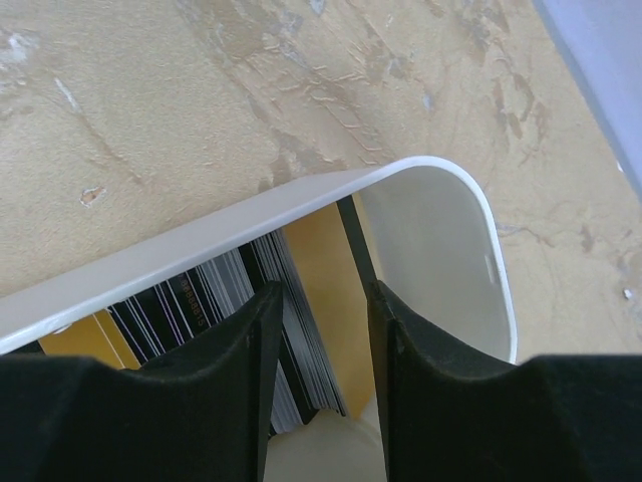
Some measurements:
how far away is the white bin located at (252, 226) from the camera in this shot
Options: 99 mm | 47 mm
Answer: 99 mm
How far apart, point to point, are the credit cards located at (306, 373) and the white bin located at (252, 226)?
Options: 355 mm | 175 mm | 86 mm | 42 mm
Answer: 86 mm
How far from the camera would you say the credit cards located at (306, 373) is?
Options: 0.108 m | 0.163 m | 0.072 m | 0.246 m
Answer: 0.163 m
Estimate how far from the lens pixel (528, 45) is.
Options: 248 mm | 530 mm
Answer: 248 mm
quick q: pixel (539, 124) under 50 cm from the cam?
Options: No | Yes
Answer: Yes
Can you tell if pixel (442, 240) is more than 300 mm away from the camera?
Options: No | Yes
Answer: No
